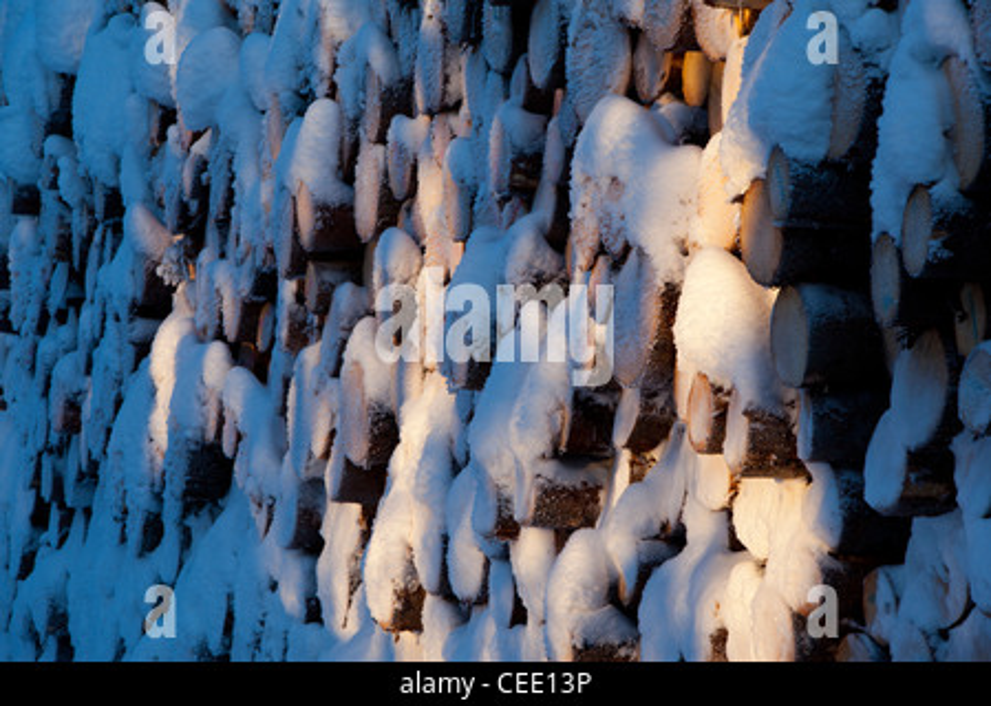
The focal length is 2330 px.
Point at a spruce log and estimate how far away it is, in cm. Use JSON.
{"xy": [645, 327], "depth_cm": 460.9}
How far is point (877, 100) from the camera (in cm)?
393.0
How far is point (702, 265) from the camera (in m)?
4.385
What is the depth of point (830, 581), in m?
4.116
